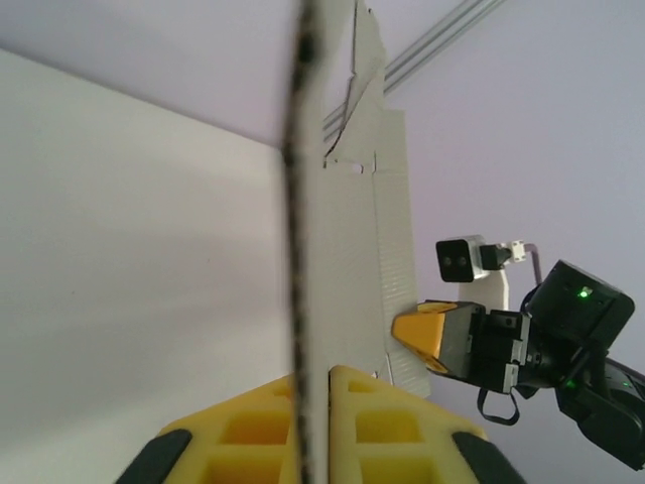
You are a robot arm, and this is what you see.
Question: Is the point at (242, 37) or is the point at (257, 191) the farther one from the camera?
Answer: the point at (257, 191)

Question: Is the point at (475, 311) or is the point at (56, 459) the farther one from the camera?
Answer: the point at (475, 311)

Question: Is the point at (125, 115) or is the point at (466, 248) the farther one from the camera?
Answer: the point at (125, 115)

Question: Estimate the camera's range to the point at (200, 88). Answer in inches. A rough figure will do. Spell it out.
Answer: twenty-four inches

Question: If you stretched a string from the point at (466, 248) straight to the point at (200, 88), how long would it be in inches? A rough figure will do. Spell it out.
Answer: nineteen inches

